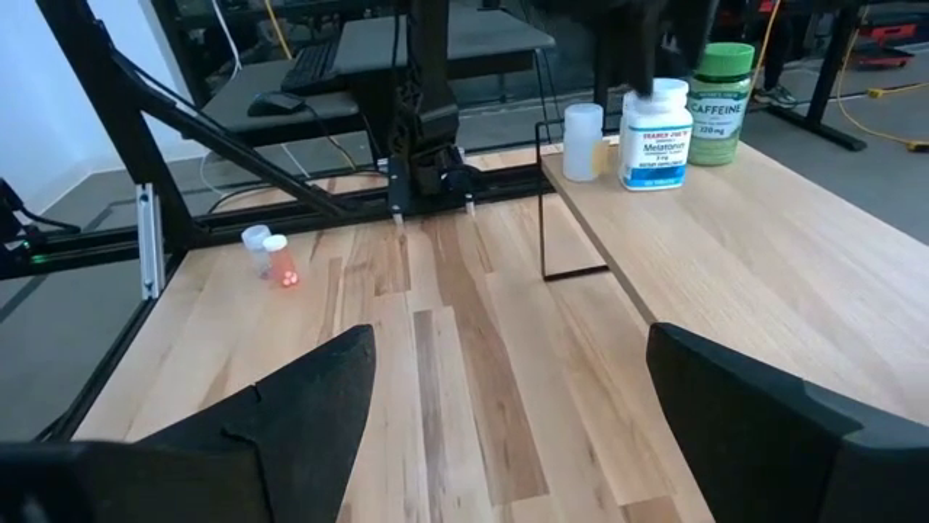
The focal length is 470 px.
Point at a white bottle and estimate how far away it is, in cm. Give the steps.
Location: (659, 121)
Endpoints: (652, 189), (661, 79)
Apparent size = sqrt((661 - 652)^2 + (189 - 79)^2) = 110 px
Real size: about 8.6 cm
Depth = focal length * real size / apparent size = 470 * 8.6 / 110 = 36.7 cm
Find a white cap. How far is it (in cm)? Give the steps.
Location: (582, 114)
Endpoints: (565, 118), (603, 118)
Apparent size = 603 - 565 = 38 px
Real size: about 3.1 cm
Depth = focal length * real size / apparent size = 470 * 3.1 / 38 = 38.3 cm
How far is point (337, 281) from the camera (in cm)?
57.2
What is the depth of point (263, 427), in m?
0.061
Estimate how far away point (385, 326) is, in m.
0.500
